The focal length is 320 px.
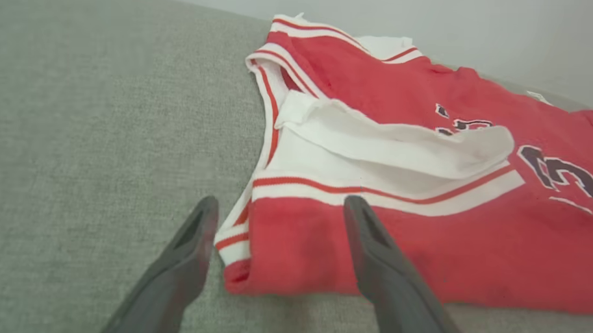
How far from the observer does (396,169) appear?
0.568 ft

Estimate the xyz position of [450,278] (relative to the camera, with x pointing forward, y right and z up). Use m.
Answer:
(0.146, 0.072, -0.052)

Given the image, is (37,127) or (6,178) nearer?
(6,178)

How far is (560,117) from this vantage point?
1.156 feet

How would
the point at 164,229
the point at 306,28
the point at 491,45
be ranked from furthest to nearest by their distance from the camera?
1. the point at 491,45
2. the point at 306,28
3. the point at 164,229

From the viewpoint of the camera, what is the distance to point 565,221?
0.193 meters

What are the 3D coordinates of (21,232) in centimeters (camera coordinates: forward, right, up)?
(10.7, -10.3, -2.4)

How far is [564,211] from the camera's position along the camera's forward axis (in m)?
0.198

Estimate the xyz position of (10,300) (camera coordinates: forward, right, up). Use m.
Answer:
(0.093, -0.096, -0.044)

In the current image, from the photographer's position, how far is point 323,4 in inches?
20.16

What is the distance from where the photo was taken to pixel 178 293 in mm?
73

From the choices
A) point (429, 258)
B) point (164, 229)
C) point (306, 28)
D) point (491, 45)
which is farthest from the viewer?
point (491, 45)

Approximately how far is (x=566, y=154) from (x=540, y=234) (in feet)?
0.508

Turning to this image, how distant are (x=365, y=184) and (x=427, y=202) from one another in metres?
0.037

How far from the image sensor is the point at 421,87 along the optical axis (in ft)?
0.905

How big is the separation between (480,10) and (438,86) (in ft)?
1.242

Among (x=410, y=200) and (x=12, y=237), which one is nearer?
(x=12, y=237)

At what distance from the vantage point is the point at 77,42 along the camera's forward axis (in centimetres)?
19.6

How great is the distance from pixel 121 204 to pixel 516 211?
21.0cm

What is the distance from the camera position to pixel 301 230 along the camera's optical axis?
0.134 metres

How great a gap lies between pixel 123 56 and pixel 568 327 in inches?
11.79

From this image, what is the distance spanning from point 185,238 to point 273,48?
0.174 meters

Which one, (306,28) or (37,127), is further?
(306,28)
